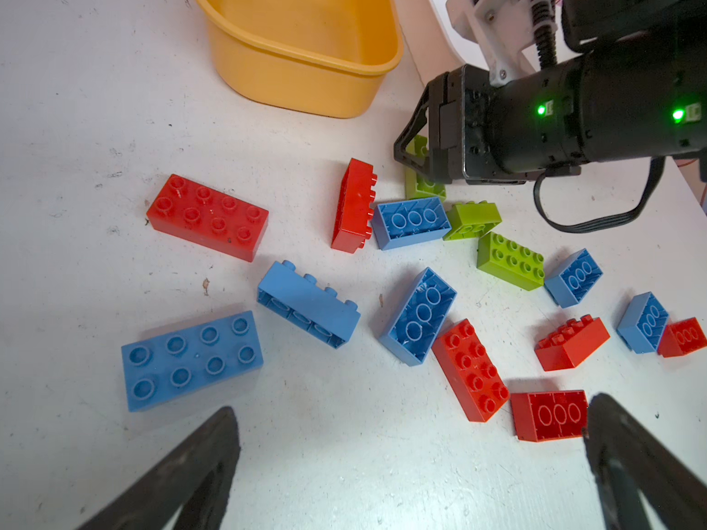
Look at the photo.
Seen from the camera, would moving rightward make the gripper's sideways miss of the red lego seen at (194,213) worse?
yes
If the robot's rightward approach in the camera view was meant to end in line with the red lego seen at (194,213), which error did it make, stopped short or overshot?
overshot
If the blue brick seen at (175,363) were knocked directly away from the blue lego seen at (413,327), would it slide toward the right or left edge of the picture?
left
